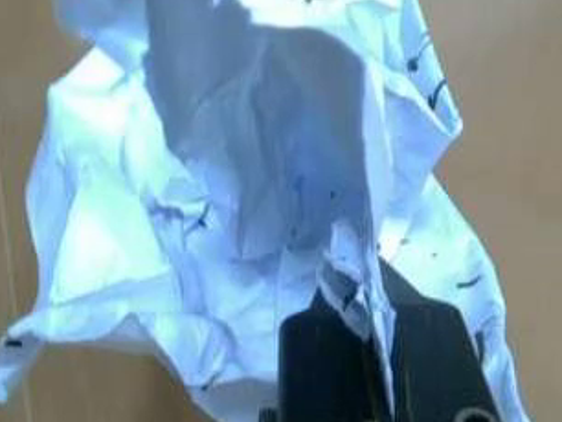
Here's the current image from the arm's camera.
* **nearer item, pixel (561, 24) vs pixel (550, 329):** pixel (550, 329)
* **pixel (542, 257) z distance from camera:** 330 millimeters
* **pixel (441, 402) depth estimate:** 104 millimeters
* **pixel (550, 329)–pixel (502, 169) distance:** 93 millimeters
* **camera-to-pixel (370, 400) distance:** 106 millimeters
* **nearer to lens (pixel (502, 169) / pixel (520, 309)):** pixel (520, 309)
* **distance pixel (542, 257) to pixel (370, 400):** 260 millimeters
